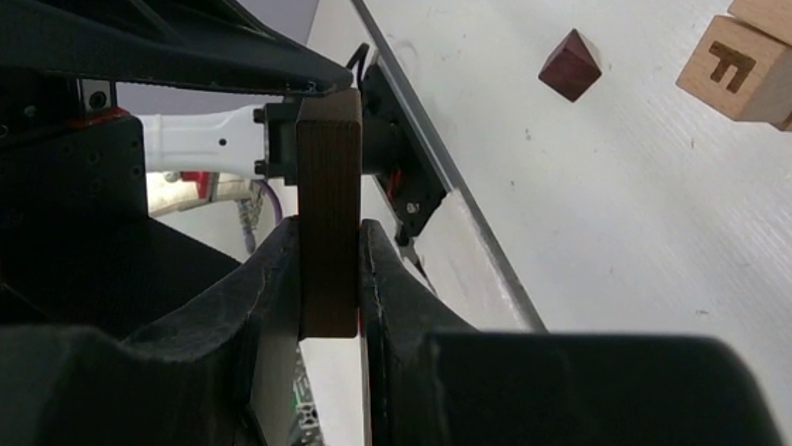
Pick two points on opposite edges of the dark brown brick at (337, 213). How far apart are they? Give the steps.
Actual size ≈ 1.4 cm
Opposite edges: (298, 213), (360, 213)
Size in pixels = 360 − 298 = 62 px
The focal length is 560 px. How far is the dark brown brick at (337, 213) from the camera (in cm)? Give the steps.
Depth = focal length × actual size ÷ size in pixels = 560 × 1.4 ÷ 62 = 12.6 cm
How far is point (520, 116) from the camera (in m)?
0.417
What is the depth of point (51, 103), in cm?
16.7
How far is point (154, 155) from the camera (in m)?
0.479
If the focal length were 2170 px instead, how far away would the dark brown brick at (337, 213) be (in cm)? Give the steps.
Depth = focal length × actual size ÷ size in pixels = 2170 × 1.4 ÷ 62 = 49.0 cm
